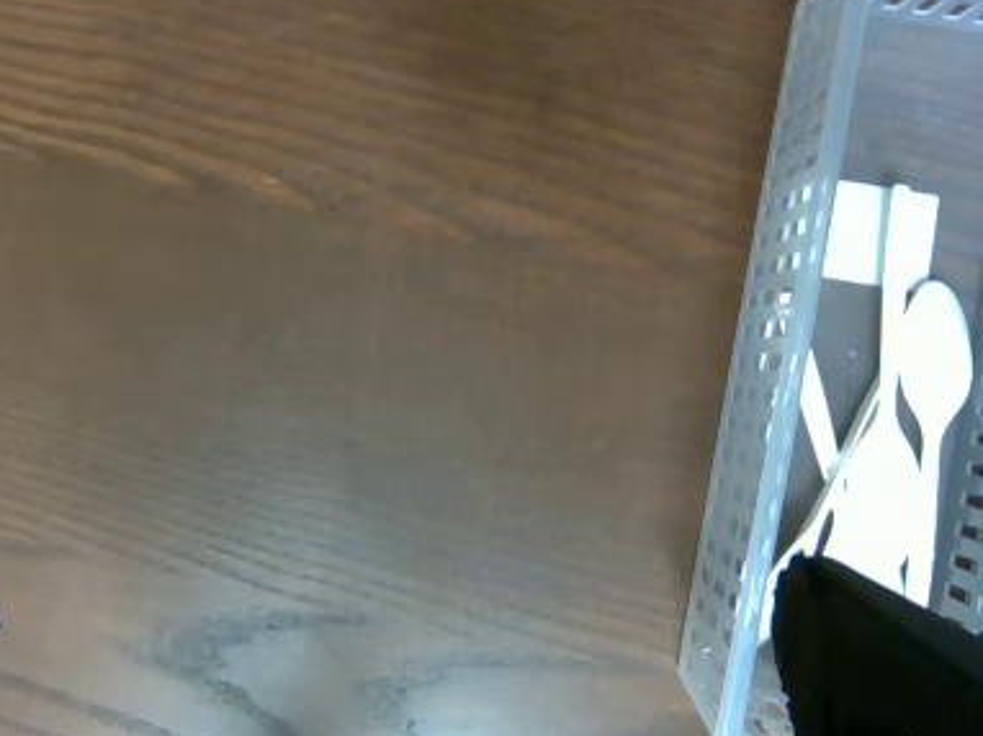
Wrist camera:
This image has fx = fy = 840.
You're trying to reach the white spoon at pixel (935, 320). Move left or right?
right
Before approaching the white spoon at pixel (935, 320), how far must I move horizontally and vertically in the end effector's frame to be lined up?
Right 25.2 cm, down 9.7 cm
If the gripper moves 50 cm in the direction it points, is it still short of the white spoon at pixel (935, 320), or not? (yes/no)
No
